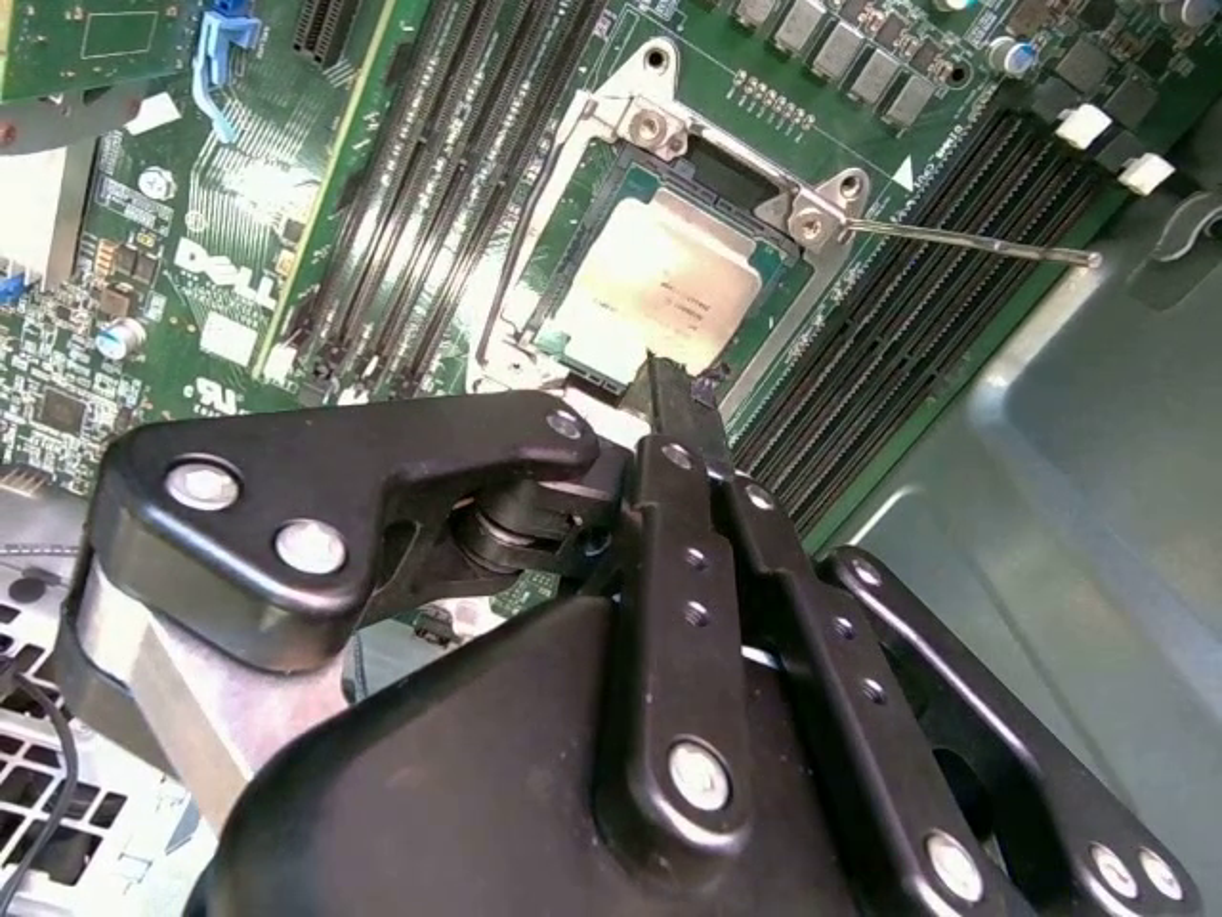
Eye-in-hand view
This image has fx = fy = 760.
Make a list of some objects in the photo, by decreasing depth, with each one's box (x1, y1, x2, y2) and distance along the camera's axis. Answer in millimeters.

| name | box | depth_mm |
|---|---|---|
| green computer motherboard | [0, 0, 1222, 550] | 182 |
| blue plastic clip | [193, 0, 262, 143] | 154 |

